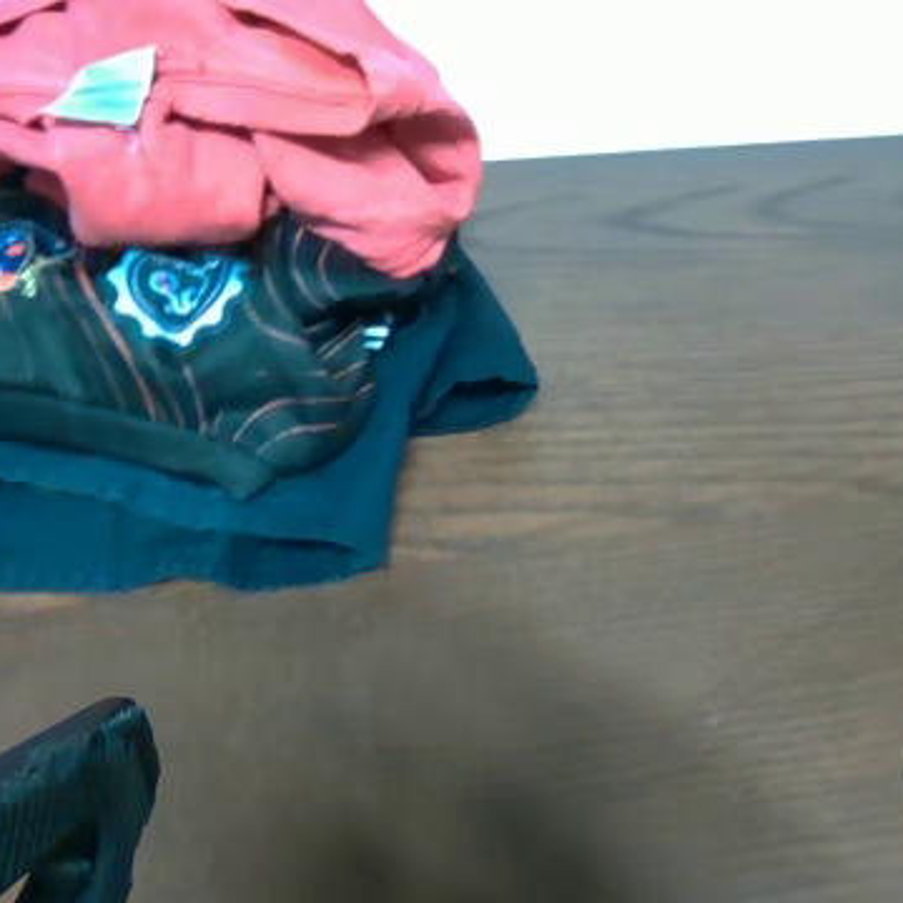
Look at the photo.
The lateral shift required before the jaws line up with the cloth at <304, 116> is 8.5 cm to the left.
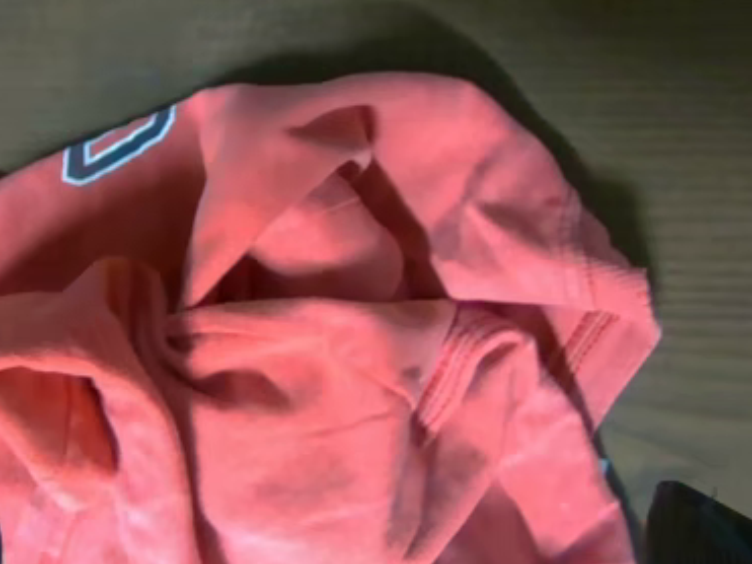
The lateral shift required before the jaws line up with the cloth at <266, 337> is 1.4 cm to the left.
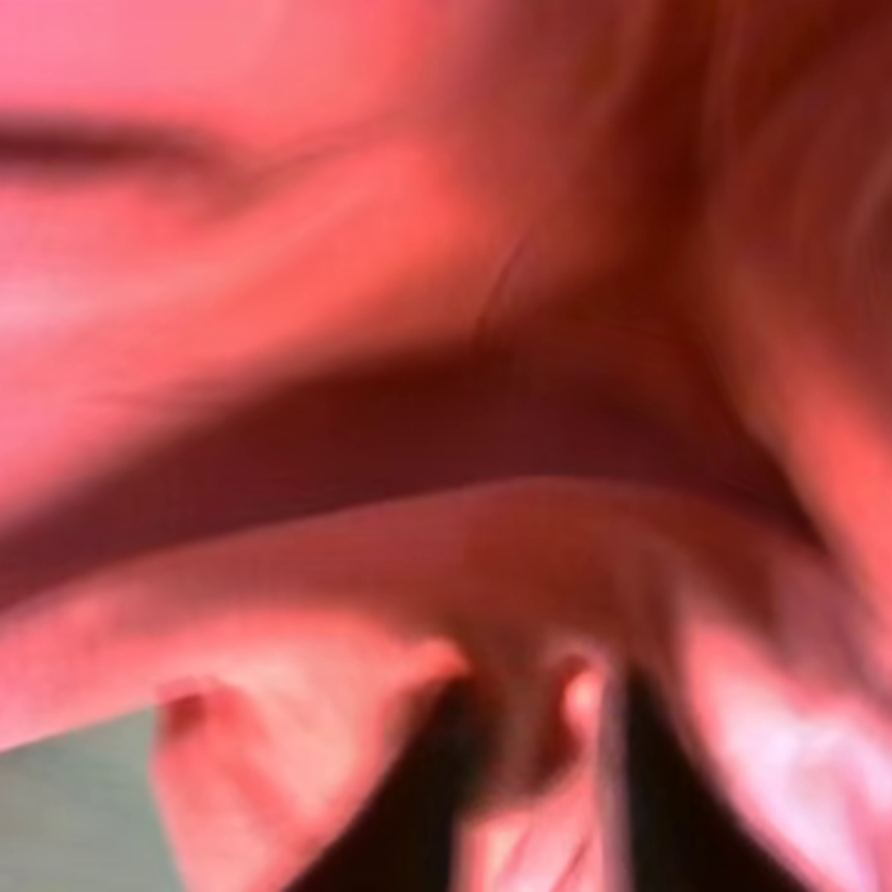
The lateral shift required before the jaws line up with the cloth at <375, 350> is 3.2 cm to the left.
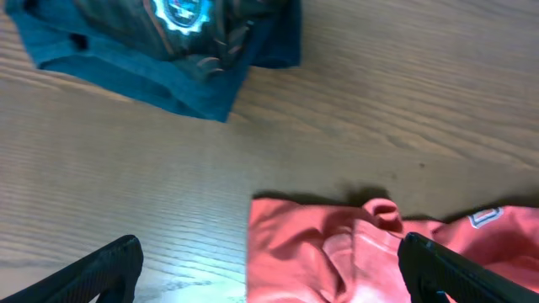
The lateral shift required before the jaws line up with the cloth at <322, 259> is 4.9 cm to the right.
